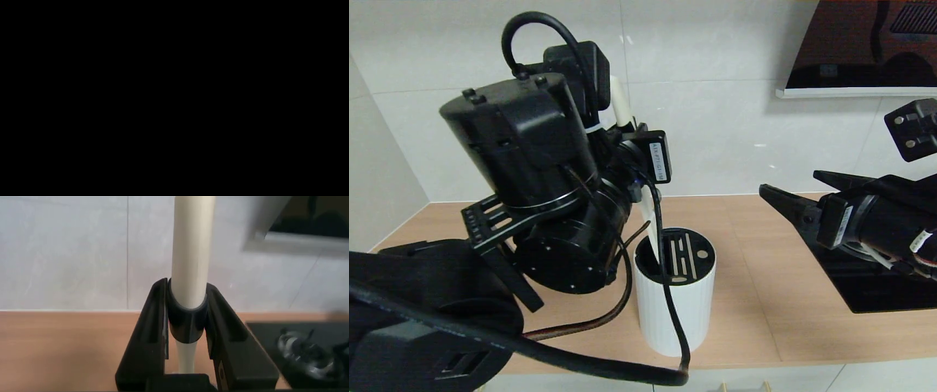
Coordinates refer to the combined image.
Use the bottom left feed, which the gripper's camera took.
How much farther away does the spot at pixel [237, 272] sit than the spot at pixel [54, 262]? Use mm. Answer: approx. 146 millimetres
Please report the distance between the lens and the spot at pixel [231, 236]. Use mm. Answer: approx. 668 millimetres
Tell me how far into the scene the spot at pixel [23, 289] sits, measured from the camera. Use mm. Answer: approx. 657 millimetres
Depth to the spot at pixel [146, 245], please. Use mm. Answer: approx. 637 millimetres
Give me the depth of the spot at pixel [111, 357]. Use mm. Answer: approx. 562 millimetres
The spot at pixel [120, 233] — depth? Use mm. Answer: approx. 598 millimetres
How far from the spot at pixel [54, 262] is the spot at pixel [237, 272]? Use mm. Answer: approx. 673 millimetres
